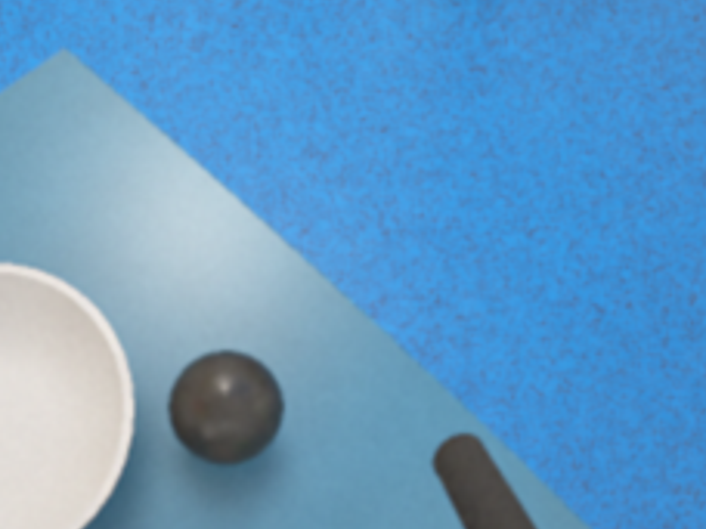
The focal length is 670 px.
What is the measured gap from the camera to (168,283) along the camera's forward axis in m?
0.27

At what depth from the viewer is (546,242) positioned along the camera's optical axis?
141.8 cm

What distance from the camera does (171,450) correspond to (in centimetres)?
24.0

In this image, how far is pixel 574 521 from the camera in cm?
25.2

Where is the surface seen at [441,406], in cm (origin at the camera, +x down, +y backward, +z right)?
(5.6, -26.5, 3.6)

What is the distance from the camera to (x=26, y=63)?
4.717ft

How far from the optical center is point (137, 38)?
1.51 m

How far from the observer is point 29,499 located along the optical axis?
8.55 inches

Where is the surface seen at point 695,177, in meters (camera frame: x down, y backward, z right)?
(-0.208, -1.579, 0.886)

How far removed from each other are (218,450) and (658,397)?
130.3 centimetres

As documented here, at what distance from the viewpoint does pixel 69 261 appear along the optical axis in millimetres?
267
